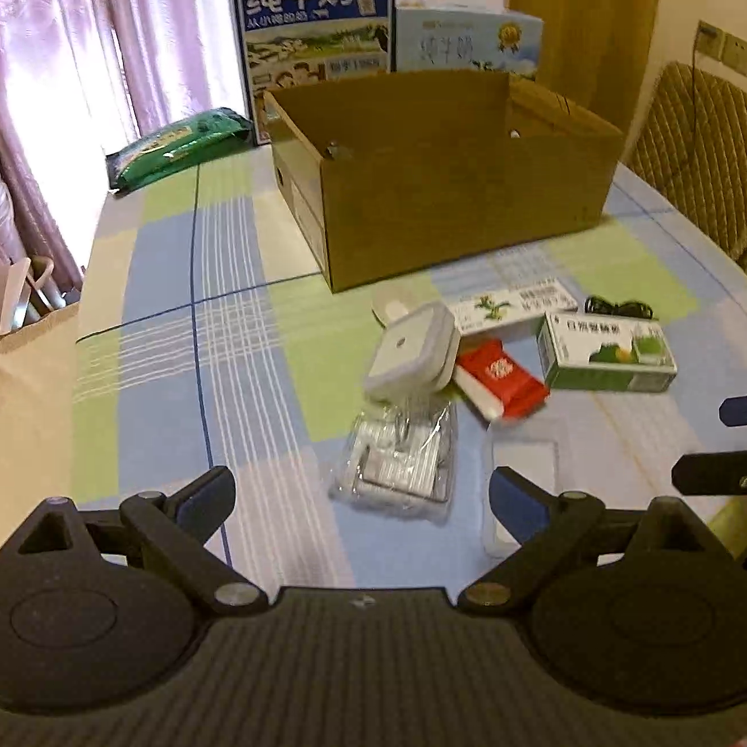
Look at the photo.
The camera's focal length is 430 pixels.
Question: Robot gripper fingers open to 100 mm: is the white square gadget narrow enough to fit between them? Write 1 for yes and 0 for no.
Answer: 1

Question: In image coordinates, must the open cardboard box located at (453, 190) move up or down to reach the long white carton located at (511, 307)?
Answer: down

Question: What should the robot do to move the open cardboard box located at (453, 190) to where the white square gadget located at (409, 350) is? Give the distances along the camera's left/right, up/down and forward/back. Measure in mm.
Answer: left 45 / down 137 / back 58

